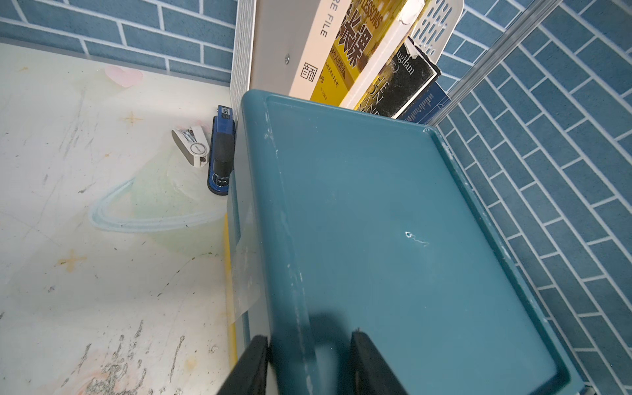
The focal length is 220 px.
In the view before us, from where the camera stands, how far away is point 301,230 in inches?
4.38

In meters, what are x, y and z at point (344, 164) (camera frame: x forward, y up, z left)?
(0.146, 0.028, -0.023)

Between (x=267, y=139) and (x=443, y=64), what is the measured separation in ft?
2.265

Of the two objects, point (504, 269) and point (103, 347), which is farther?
point (103, 347)

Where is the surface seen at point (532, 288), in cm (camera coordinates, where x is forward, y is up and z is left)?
(55.8, -18.7, -56.6)

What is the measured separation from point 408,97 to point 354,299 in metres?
0.344

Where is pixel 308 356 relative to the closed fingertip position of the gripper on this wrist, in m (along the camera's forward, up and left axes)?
(-0.015, 0.001, 0.000)

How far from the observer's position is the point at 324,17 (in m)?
0.170

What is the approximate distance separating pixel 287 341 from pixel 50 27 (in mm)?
587

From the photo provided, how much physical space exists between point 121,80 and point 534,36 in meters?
0.894

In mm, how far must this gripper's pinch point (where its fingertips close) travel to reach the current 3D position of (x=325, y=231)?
46

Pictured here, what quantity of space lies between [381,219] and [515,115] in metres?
0.692

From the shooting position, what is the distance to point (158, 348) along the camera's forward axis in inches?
9.63

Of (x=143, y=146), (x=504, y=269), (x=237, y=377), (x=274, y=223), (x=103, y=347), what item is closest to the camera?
(x=237, y=377)

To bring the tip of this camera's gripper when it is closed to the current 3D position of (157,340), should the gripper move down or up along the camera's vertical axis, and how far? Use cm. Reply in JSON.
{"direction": "down", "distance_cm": 8.7}

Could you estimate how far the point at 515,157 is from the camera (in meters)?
0.573

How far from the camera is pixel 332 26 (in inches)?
6.86

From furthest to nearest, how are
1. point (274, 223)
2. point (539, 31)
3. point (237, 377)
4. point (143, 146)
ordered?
point (539, 31)
point (143, 146)
point (274, 223)
point (237, 377)

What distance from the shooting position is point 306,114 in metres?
0.152

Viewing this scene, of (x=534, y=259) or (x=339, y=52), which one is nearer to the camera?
(x=339, y=52)

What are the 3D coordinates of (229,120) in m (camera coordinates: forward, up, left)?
(0.371, 0.139, 0.135)

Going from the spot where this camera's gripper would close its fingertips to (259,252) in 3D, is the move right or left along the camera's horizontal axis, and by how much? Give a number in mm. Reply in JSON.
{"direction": "left", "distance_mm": 24}

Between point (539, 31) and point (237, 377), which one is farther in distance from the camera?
point (539, 31)

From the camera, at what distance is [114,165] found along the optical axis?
1.022 feet

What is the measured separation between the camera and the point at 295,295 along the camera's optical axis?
8.9 centimetres

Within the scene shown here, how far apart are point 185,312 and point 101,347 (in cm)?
7.9

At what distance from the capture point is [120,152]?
322 mm
